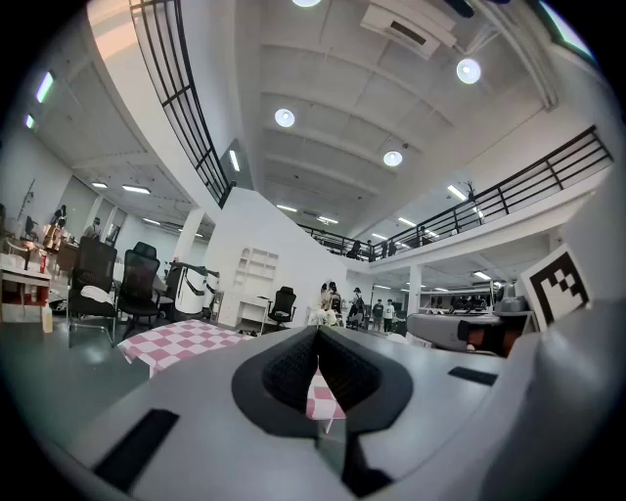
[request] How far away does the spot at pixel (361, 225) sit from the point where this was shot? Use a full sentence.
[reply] From the viewpoint of this photo, the spot at pixel (361, 225) is 7.83 meters away.
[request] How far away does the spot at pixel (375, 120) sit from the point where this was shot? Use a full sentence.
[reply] From the viewpoint of this photo, the spot at pixel (375, 120) is 3.68 meters away.
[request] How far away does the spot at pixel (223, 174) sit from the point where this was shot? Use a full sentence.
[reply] From the viewpoint of this photo, the spot at pixel (223, 174) is 3.82 meters away.
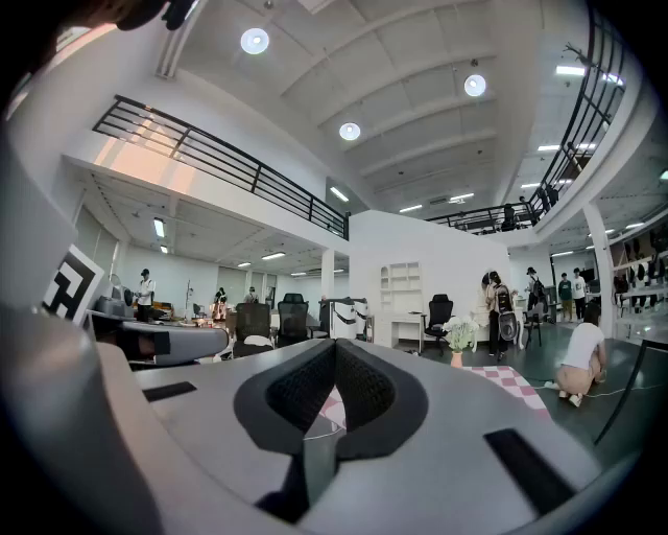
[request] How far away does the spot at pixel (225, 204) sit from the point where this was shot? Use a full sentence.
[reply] From the viewpoint of this photo, the spot at pixel (225, 204) is 2.35 meters away.
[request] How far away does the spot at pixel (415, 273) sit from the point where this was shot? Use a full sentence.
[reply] From the viewpoint of this photo, the spot at pixel (415, 273) is 3.59 meters away.
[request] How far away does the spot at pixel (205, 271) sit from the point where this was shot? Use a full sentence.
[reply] From the viewpoint of this photo, the spot at pixel (205, 271) is 5.84 meters away.
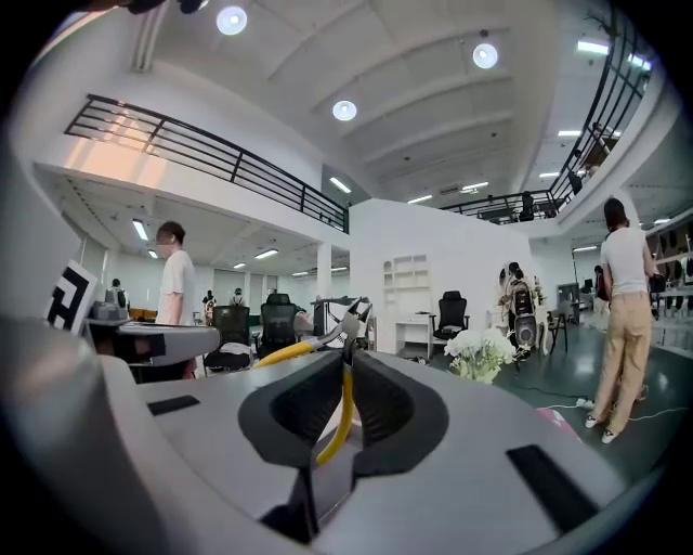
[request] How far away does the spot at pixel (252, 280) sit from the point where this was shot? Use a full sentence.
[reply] From the viewpoint of this photo, the spot at pixel (252, 280) is 6.70 meters away.
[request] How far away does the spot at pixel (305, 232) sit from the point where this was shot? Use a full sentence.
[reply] From the viewpoint of this photo, the spot at pixel (305, 232) is 3.49 meters away.
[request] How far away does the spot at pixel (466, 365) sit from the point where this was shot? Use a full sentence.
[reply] From the viewpoint of this photo, the spot at pixel (466, 365) is 0.30 meters away.
